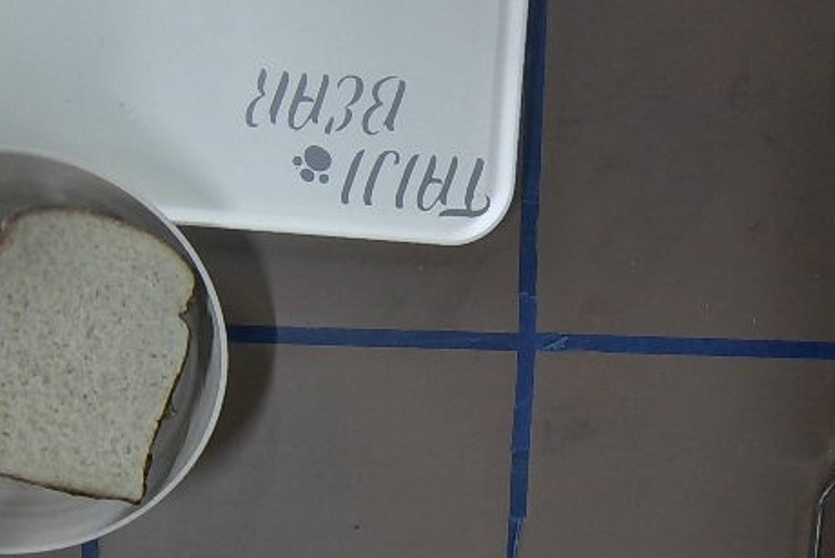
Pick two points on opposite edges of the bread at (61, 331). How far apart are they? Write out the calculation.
Actual span ≈ 14.0 cm
Opposite edges: (17, 477), (97, 214)
Span in pixels = √((97 - 17)² + (477 - 214)²) = 275 px
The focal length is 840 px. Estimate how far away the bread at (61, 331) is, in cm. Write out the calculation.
Distance = focal length · actual span / span in pixels = 840 · 14.0 / 275 = 42.8 cm
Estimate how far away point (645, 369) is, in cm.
47.8
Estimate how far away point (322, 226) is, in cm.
45.9
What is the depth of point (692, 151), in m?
0.461
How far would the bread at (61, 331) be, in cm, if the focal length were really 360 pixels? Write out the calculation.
Distance = focal length · actual span / span in pixels = 360 · 14.0 / 275 = 18.3 cm
